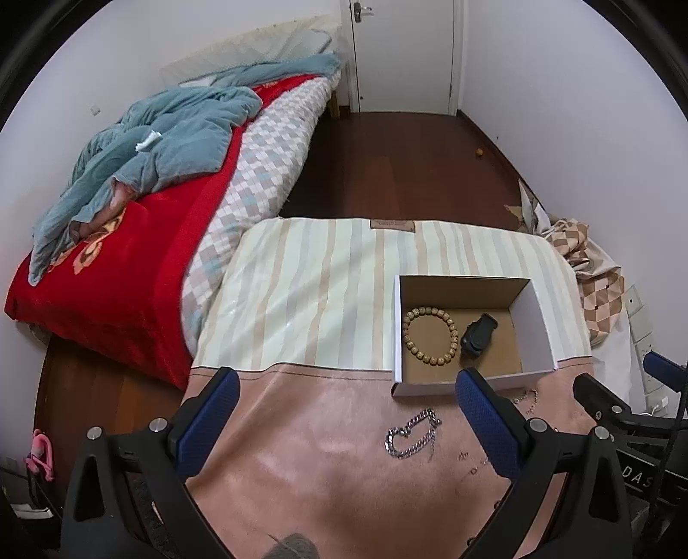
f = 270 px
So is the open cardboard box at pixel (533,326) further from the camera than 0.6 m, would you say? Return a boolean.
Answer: False
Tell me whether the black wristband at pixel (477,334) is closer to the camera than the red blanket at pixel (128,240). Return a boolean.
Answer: True
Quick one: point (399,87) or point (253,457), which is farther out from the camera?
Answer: point (399,87)
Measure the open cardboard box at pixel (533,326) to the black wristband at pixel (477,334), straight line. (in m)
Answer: 0.085
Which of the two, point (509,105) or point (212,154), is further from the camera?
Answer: point (509,105)
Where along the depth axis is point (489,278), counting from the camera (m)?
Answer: 0.276
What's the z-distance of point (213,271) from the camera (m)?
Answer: 0.380
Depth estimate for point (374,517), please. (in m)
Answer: 0.203
